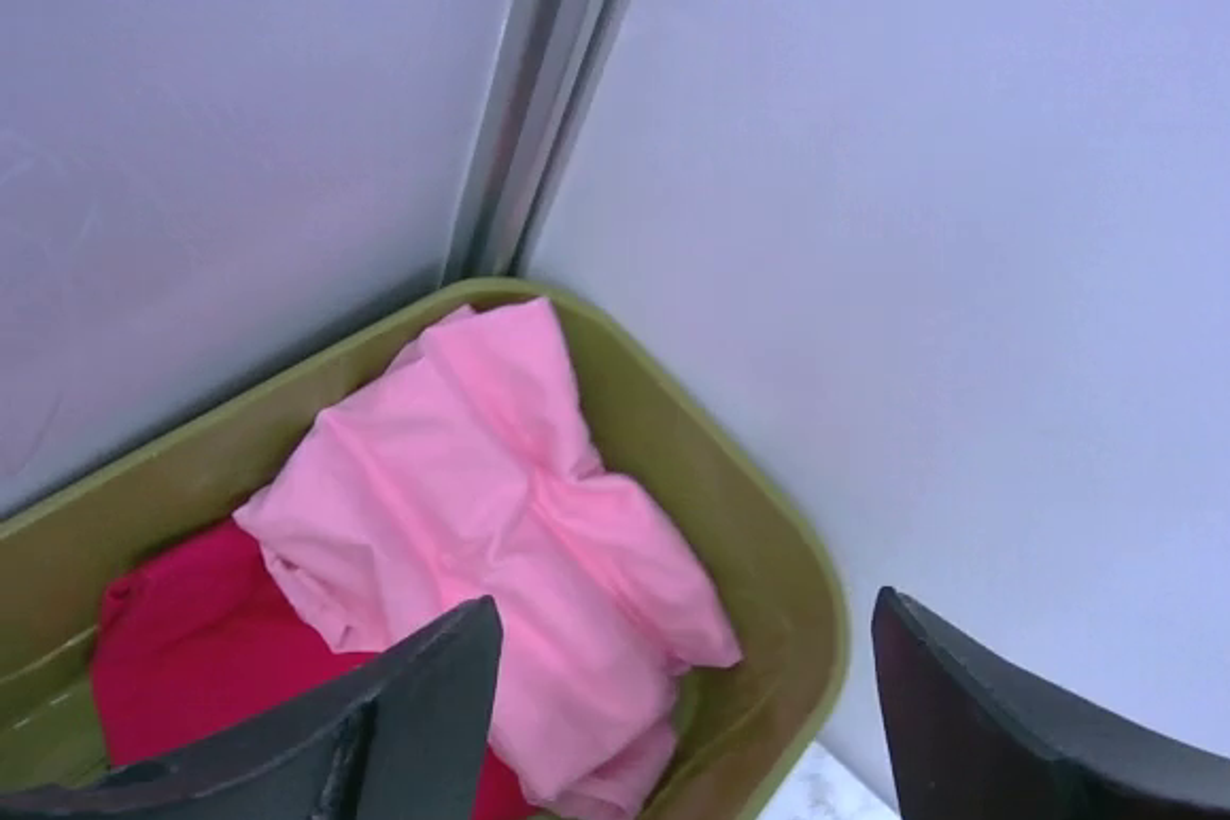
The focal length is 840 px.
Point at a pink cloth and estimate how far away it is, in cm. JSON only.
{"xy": [455, 483], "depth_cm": 41.4}
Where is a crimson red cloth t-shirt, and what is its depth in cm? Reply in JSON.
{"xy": [205, 646], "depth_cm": 40.6}
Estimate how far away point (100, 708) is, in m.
0.380
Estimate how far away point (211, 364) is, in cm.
32.7
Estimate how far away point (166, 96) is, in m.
0.216
